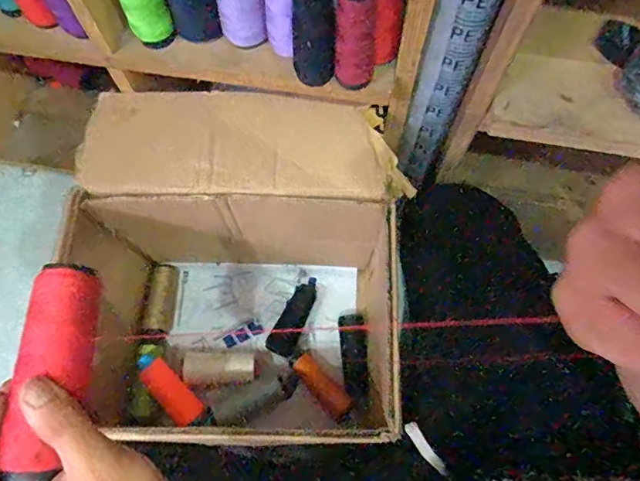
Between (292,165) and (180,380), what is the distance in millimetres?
364

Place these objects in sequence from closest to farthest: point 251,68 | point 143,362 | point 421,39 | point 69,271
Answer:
point 69,271
point 421,39
point 251,68
point 143,362

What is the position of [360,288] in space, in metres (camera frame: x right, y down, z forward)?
(0.067, 0.080, 0.780)

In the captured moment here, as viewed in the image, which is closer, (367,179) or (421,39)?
(421,39)

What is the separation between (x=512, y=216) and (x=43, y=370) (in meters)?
0.539

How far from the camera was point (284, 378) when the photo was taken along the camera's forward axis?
0.724m

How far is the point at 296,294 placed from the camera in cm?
77.8

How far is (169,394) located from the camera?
0.674 meters

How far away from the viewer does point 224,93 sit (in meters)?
0.580

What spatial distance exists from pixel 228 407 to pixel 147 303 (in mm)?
210

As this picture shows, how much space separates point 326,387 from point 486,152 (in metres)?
0.396

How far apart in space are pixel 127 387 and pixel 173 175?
308 millimetres

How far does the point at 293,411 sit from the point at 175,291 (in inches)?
10.78

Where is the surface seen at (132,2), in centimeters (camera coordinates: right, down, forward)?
(-18.9, -23.9, 47.6)

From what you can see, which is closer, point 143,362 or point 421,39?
point 421,39

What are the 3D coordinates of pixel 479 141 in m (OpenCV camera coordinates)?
(0.192, -0.118, 0.561)

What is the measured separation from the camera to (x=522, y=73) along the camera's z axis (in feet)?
1.653

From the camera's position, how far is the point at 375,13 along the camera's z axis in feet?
1.516

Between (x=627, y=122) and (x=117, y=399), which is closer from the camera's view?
(x=627, y=122)

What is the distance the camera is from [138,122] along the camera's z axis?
0.577 m

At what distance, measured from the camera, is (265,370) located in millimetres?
722

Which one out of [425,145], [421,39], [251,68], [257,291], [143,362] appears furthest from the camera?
[257,291]

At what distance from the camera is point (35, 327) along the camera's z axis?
265 millimetres
